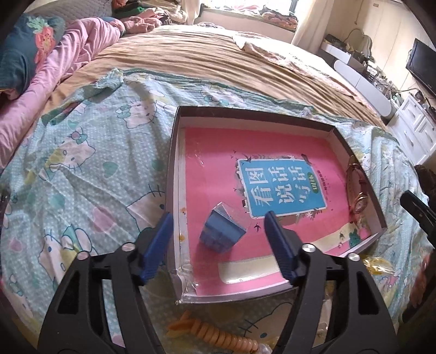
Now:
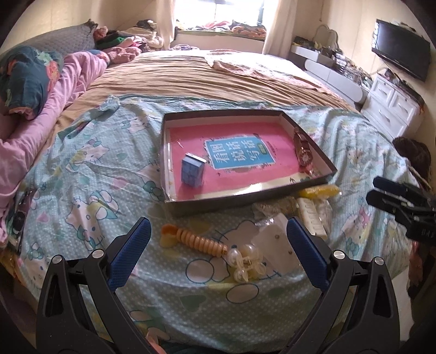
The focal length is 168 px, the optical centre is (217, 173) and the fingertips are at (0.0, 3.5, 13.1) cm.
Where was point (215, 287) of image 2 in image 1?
out of view
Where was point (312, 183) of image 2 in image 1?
[364, 246]
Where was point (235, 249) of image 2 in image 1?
[266, 345]
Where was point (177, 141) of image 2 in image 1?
[196, 155]
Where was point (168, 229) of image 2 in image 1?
[179, 326]
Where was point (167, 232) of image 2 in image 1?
[178, 328]
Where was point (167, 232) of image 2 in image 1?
[179, 329]
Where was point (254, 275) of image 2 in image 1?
out of view
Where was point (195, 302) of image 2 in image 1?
out of view
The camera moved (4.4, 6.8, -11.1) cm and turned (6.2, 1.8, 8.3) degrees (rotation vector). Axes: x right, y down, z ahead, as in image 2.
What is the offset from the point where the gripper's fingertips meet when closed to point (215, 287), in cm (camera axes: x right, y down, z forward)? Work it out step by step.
Same point in image 1: out of view, so can't triangulate
Depth ≈ 15.4 cm
Right of the camera ≈ -0.2 cm
Down from the camera ≈ 12.5 cm
Offset = (right, down, depth) − fingertips = (-0.2, 12.5, 15.4) − (0.0, 3.5, 13.1) = (-0.2, 9.0, 2.3) cm
Between the fingers? no
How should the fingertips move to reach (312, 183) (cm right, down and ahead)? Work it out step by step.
Same point in image 1: (364, 246)
Lens distortion: too large to triangulate
Depth ≈ 25.0 cm
Right of the camera ≈ 16.0 cm
Down from the camera ≈ 1.6 cm
Offset = (right, down, depth) − fingertips = (16.0, 1.6, 25.0) − (0.0, 3.5, 13.1) = (16.0, -1.9, 11.9) cm
Between the fingers? no
